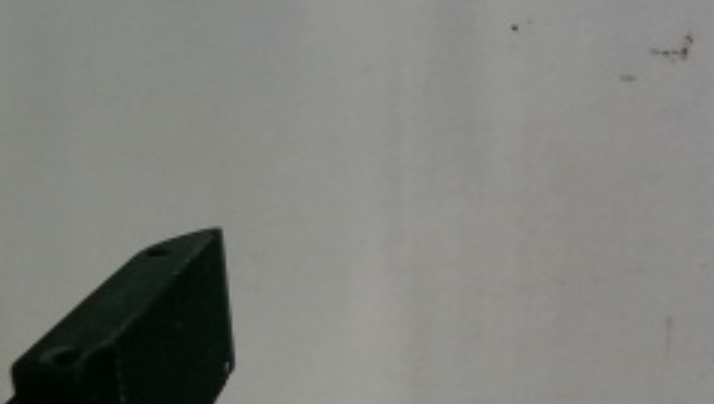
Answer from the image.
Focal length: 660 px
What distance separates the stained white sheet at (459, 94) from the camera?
0.216 meters
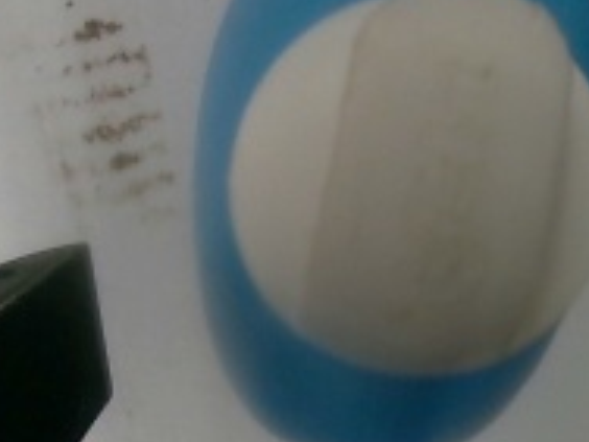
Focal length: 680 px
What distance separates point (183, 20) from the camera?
0.240 meters
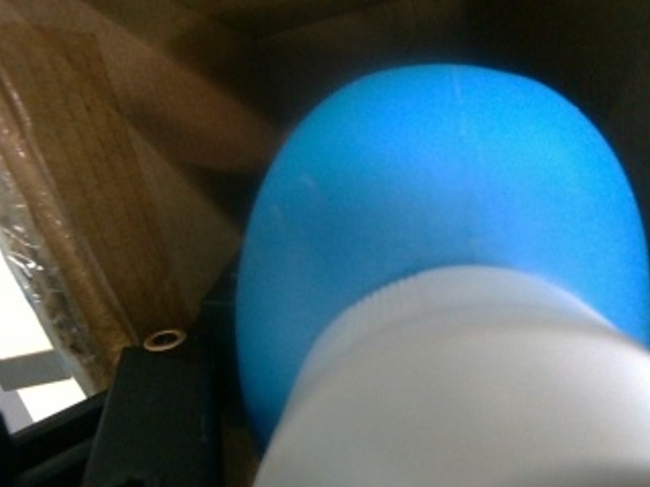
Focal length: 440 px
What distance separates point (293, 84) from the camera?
0.202 meters
